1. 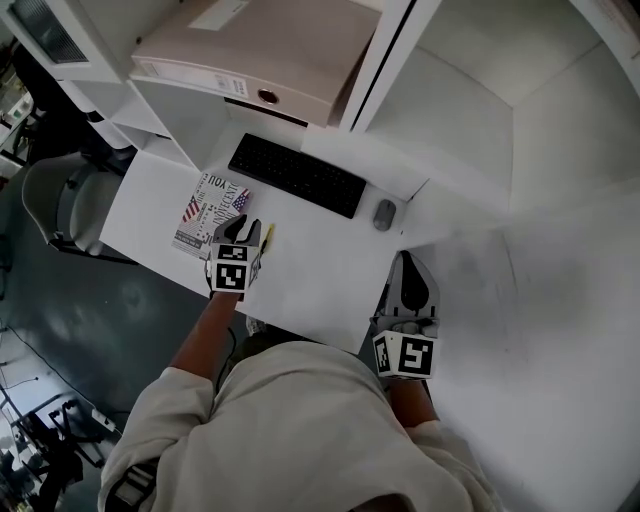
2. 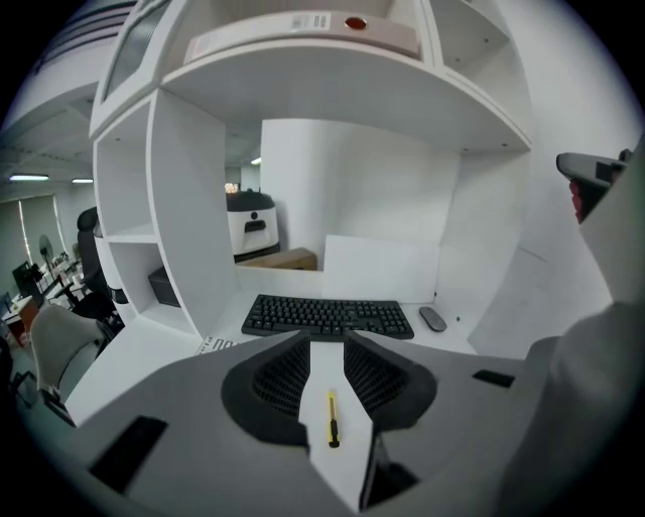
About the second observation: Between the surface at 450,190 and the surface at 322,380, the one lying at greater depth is the surface at 450,190.
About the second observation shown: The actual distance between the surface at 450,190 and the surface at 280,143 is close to 120.4 cm.
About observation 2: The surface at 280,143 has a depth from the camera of 102.4 cm.
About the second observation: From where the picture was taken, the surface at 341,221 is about 84.0 cm away.
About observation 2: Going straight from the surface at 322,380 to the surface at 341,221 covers 74.6 cm.
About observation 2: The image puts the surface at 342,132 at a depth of 65.2 cm.
